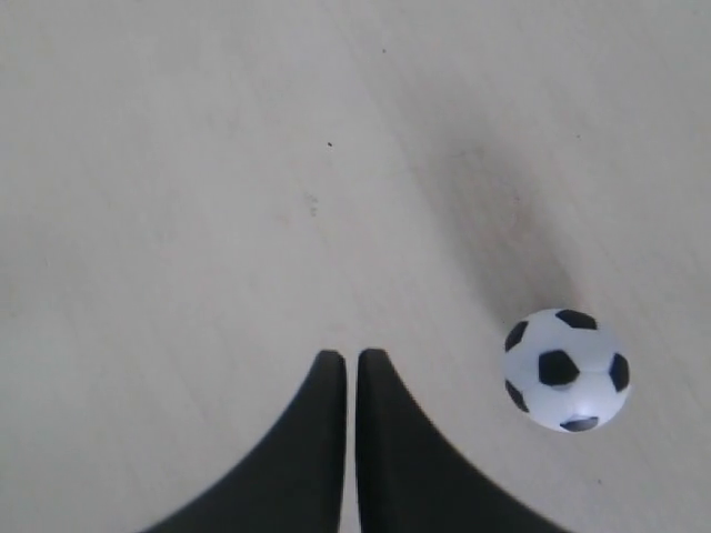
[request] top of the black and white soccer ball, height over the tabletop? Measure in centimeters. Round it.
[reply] Its top is 4cm up.
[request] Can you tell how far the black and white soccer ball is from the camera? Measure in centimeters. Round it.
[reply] Depth: 15cm.
